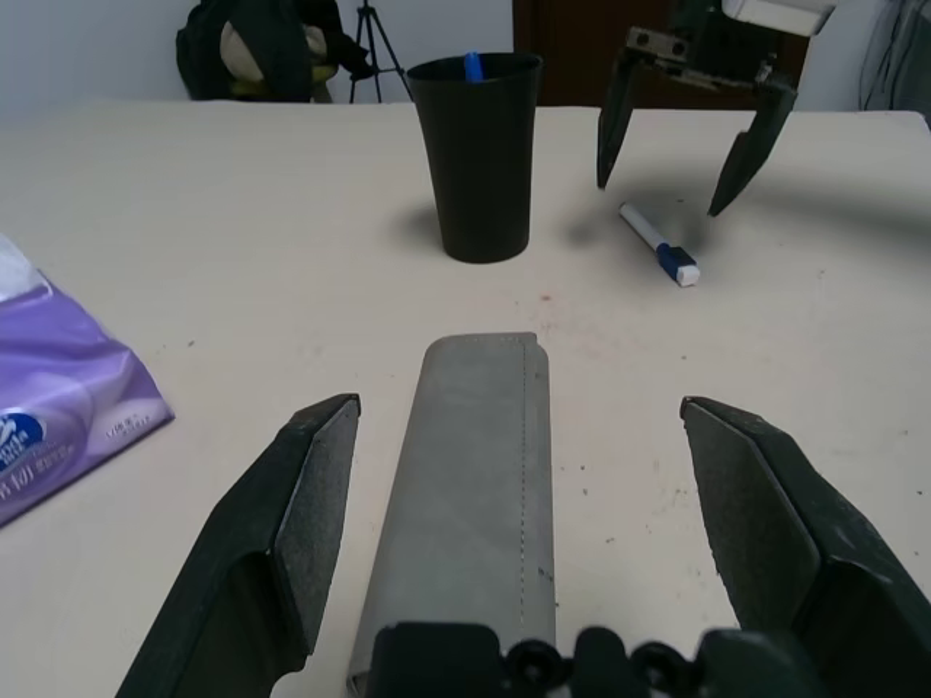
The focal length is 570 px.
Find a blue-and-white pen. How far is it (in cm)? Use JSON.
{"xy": [674, 261], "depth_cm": 33.8}
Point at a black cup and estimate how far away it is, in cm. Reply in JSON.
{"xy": [476, 124], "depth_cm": 31.5}
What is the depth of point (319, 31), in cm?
153.9
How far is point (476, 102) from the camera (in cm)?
30.6
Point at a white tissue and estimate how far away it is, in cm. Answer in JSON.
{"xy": [21, 277], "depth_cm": 24.7}
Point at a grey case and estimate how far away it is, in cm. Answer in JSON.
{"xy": [463, 556], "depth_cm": 17.6}
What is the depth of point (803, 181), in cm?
43.8
